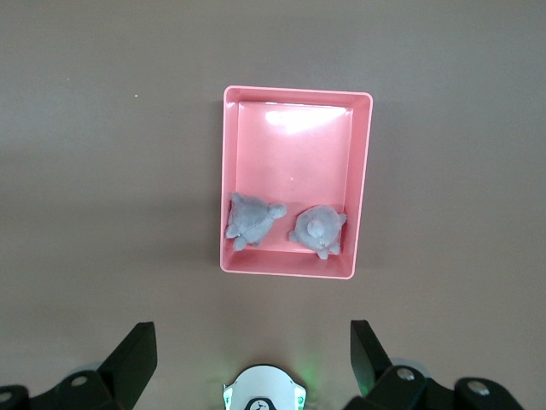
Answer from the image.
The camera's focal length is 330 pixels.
Question: Determine if the end effector, advanced 80 cm along its pointing direction, would still be short of the plush toy near [251, 219].
[A] No
[B] Yes
Answer: A

Question: Is the plush toy near [251, 219] positioned to the left or right of the gripper in this frame?
[A] right
[B] left
Answer: B

